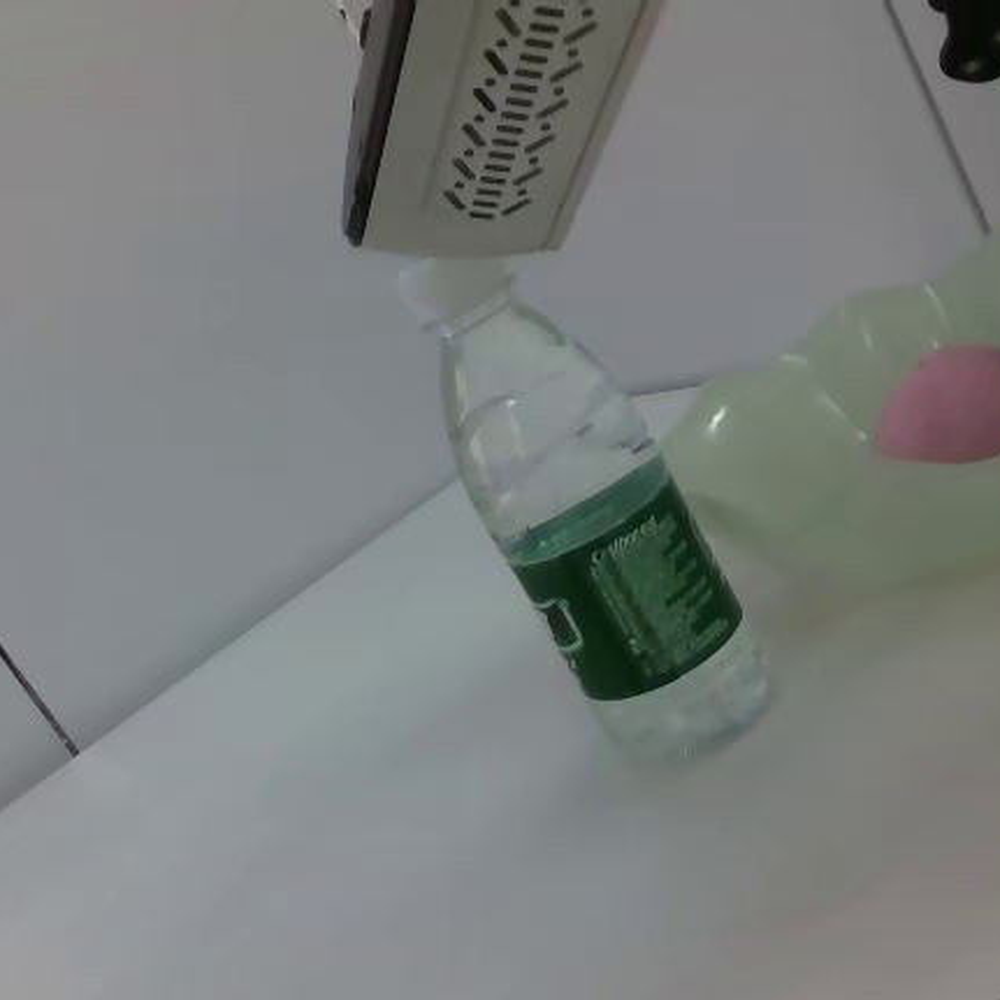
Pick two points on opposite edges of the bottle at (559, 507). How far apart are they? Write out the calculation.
True size ~ 5.8 cm
Edge pixels: (496, 542), (660, 454)
Size in the image = sqrt((660 - 496)**2 + (542 - 454)**2) = 186 px
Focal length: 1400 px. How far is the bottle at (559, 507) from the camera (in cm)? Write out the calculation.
Distance = focal length * true size / size in the image = 1400 * 5.8 / 186 = 43.7 cm
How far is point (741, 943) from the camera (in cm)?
35.4
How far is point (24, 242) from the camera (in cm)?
82.4
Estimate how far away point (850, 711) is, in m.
0.427
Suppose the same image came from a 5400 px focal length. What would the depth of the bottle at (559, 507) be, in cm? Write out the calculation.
Distance = focal length * true size / size in the image = 5400 * 5.8 / 186 = 168.4 cm
